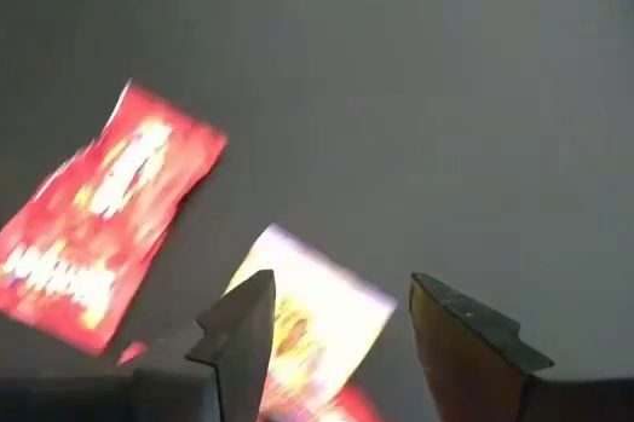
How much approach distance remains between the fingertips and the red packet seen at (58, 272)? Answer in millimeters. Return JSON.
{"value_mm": 87}
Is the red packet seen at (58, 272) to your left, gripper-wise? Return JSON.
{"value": true}
